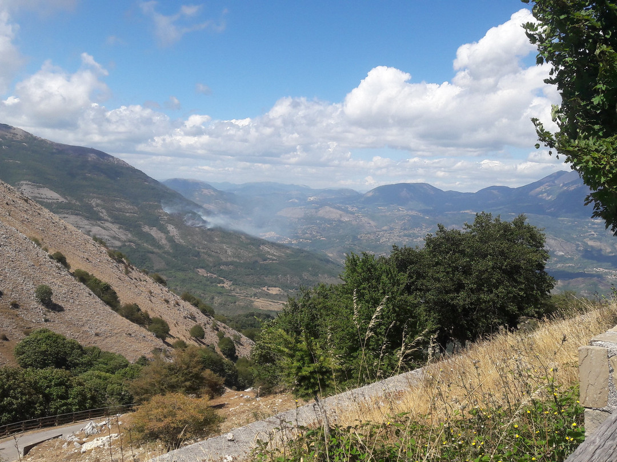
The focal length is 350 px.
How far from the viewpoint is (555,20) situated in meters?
6.35

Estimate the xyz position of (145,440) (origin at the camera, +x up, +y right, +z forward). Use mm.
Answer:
(-8081, -6273, 13469)

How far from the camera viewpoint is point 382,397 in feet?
18.5

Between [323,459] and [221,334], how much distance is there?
6055cm

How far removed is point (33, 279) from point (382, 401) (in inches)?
2101

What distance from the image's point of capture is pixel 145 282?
65000 millimetres

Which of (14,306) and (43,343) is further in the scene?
(14,306)

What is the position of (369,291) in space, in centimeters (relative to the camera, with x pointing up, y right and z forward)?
(-300, 303, 1723)

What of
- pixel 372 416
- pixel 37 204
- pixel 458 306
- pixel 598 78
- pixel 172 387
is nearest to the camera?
pixel 372 416

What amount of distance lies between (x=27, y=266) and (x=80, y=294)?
285 inches

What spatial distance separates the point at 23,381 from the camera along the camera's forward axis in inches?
938

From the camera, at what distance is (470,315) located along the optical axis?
19.4 m

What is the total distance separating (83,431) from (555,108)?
2404 cm

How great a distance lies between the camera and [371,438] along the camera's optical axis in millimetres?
3488

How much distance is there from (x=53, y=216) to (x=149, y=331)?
113 feet

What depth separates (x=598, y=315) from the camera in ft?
22.0

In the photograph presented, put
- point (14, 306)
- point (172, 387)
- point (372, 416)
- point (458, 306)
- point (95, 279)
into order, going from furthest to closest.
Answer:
1. point (95, 279)
2. point (14, 306)
3. point (172, 387)
4. point (458, 306)
5. point (372, 416)

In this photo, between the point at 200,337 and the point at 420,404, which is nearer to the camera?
the point at 420,404

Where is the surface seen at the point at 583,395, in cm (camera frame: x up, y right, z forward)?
(-125, 209, 265)

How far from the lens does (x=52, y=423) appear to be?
22.1m

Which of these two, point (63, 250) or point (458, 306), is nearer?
point (458, 306)

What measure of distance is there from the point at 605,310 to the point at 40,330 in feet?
150

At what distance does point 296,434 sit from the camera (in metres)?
3.88
